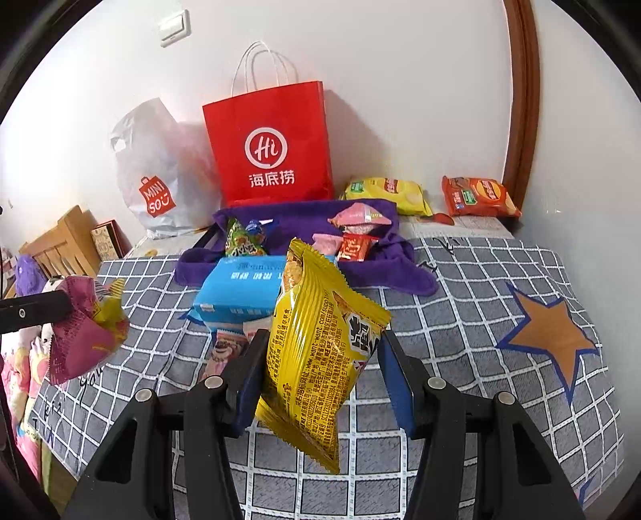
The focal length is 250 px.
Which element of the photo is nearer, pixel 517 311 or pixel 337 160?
pixel 517 311

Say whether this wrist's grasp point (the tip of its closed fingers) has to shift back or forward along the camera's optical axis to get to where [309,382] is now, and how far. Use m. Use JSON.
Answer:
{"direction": "back", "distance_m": 0.049}

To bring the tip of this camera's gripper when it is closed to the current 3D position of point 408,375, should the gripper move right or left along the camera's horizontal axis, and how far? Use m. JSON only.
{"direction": "right", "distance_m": 0.028}

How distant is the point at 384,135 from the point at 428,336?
0.440m

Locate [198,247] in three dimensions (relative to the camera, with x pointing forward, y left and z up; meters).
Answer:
(0.381, 0.217, 0.042)

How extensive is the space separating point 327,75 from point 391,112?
159 mm

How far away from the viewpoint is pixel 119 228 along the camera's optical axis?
0.669 meters

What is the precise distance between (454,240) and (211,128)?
0.495 m

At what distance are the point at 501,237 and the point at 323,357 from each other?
484 mm

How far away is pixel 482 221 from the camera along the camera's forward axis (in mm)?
454

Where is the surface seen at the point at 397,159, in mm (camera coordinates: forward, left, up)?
(512, -165, 262)

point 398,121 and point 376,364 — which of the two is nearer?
point 376,364

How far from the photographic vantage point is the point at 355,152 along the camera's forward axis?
0.511 metres

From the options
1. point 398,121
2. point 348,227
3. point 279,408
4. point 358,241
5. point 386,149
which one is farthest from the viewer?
point 386,149

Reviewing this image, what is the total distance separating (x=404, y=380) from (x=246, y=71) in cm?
59.3

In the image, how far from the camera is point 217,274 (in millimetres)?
276

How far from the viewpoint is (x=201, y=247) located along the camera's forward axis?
1.324 feet

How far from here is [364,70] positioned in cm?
37.9

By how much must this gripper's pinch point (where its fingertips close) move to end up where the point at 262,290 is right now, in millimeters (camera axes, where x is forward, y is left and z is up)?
(121, 67, 17)

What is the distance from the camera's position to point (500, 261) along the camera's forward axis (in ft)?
1.097

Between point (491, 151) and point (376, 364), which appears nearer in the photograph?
point (376, 364)

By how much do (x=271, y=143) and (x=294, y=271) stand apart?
0.408 metres

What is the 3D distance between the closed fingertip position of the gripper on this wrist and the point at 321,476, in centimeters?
13.2

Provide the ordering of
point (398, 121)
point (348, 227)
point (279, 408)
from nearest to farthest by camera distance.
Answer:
point (279, 408) → point (348, 227) → point (398, 121)

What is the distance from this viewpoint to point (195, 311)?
307 millimetres

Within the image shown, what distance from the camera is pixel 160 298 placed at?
33.6 cm

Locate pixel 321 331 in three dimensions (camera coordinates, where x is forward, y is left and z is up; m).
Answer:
(0.085, 0.002, -0.021)
